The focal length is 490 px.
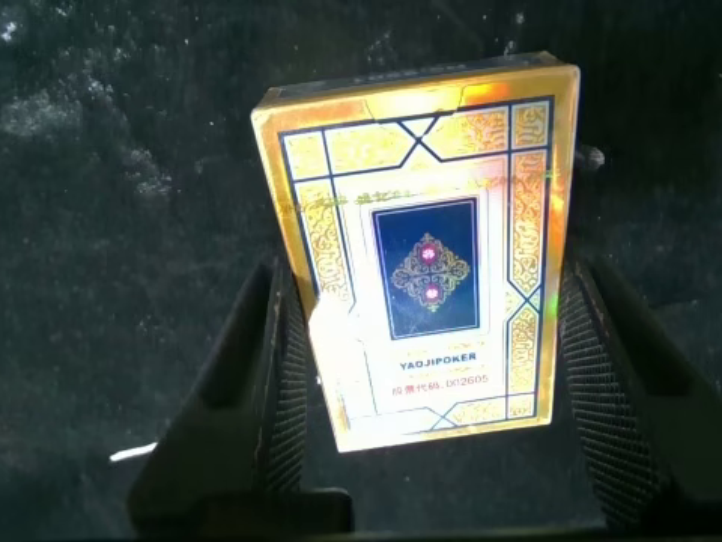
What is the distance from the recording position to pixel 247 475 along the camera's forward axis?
70mm

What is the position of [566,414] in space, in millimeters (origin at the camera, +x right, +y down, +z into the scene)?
(65, 45, 150)

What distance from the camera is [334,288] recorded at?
0.108 metres

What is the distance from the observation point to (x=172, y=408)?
0.140 metres

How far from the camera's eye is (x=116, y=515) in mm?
163

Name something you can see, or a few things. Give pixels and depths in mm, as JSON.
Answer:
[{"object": "card box", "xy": [420, 277], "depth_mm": 106}, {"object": "scuffed black tabletop", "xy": [80, 179], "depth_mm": 106}]

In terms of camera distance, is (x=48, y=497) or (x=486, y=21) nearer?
(x=486, y=21)

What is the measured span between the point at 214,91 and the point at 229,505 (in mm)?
74

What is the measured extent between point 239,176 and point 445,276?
0.162 feet

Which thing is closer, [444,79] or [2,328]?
[444,79]

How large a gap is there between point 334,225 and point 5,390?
10.6 cm

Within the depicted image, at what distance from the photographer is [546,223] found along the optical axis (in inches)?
3.97

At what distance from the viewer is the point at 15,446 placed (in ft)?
0.480

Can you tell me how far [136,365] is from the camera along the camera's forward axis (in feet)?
0.429

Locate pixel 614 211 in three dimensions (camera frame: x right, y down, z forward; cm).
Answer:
(6.1, -1.4, 11.2)

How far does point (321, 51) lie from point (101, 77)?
44 mm

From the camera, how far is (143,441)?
0.146m

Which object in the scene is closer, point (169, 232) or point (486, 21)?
point (486, 21)
